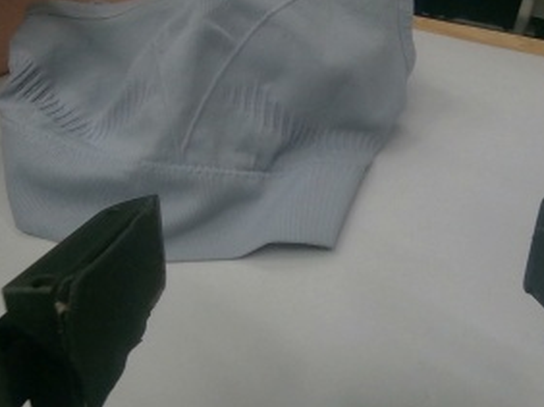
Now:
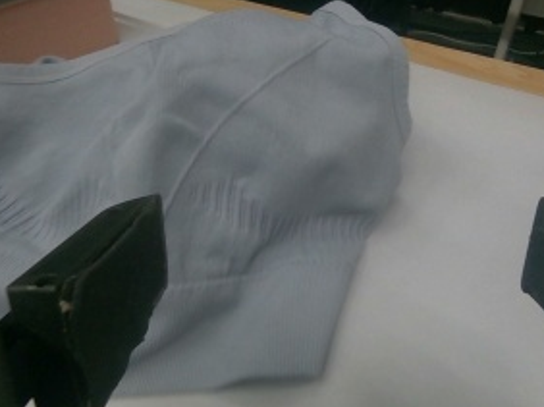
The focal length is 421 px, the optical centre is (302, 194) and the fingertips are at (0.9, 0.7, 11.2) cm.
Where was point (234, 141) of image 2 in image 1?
[262, 48]
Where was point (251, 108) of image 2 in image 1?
[277, 21]
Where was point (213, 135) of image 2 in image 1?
[244, 43]
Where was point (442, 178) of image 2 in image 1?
[445, 114]
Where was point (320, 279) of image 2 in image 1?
[334, 181]
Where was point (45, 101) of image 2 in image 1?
[97, 32]
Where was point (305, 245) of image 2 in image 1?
[321, 151]
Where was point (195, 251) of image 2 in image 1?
[226, 144]
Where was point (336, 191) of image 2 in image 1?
[349, 104]
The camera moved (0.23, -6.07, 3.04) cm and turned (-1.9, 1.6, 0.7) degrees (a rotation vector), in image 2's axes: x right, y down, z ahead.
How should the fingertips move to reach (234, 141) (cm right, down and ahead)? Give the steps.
Same point in image 1: (262, 48)
Lens distortion: small
With the camera's turn undone = (262, 48) rotated by (1.9, -1.6, -0.7) degrees = (248, 32)
Parallax in y = 32 - 141 = -109 px
Pixels from centre = 32 - 194 = -162 px
Depth = (focal length * move down - pixels from centre * move ahead) / parallax = (421 * (-6.07) - (-162) * 3.04) / (-109) = (-2555.47 - (-492.48)) / (-109) = -2062.99 / (-109) = 18.9 cm
Right of the camera = (x - centre x) * depth / focal length = (234 - 302) * 18.9 / 421 = -3.1 cm
Down from the camera = (y - centre y) * depth / focal length = (141 - 194) * 18.9 / 421 = -2.4 cm
From the fingertips = (right, down, depth) - fingertips = (-3.1, -2.4, 18.9) - (0.9, 0.7, 11.2) = (-4.0, -3.1, 7.7) cm
Would the fingertips close on that exact spot? no
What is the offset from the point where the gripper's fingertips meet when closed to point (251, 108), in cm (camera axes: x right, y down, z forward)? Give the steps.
Same point in image 1: (277, 21)
Lens distortion: small
With the camera's turn undone = (277, 21) rotated by (1.9, -1.6, -0.7) degrees = (262, 4)
Parallax in y = 4 - 108 = -104 px
Pixels from centre = 4 - 194 = -190 px
Depth = (focal length * move down - pixels from centre * move ahead) / parallax = (421 * (-6.07) - (-190) * 3.04) / (-104) = (-2555.47 - (-577.6)) / (-104) = -1977.87 / (-104) = 19.0 cm
Right of the camera = (x - centre x) * depth / focal length = (251 - 302) * 19.0 / 421 = -2.3 cm
Down from the camera = (y - centre y) * depth / focal length = (108 - 194) * 19.0 / 421 = -3.9 cm
From the fingertips = (right, down, depth) - fingertips = (-2.3, -3.9, 19.0) - (0.9, 0.7, 11.2) = (-3.2, -4.6, 7.8) cm
Would the fingertips close on that exact spot? no
